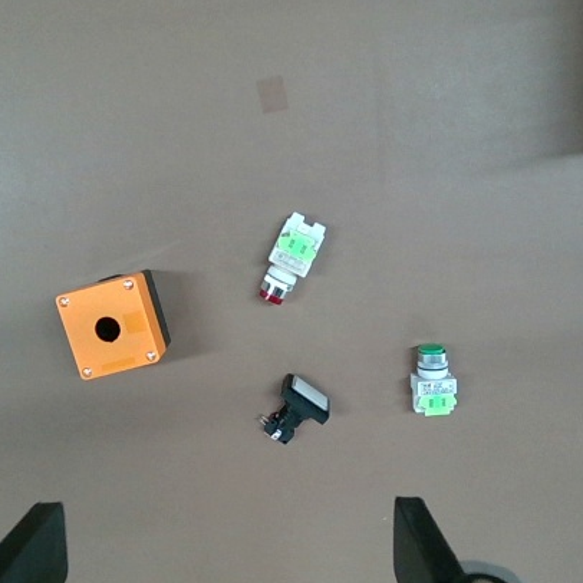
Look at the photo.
How far is the fingertip position from the orange box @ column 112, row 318? Report lengths in mm. Just the number. 333
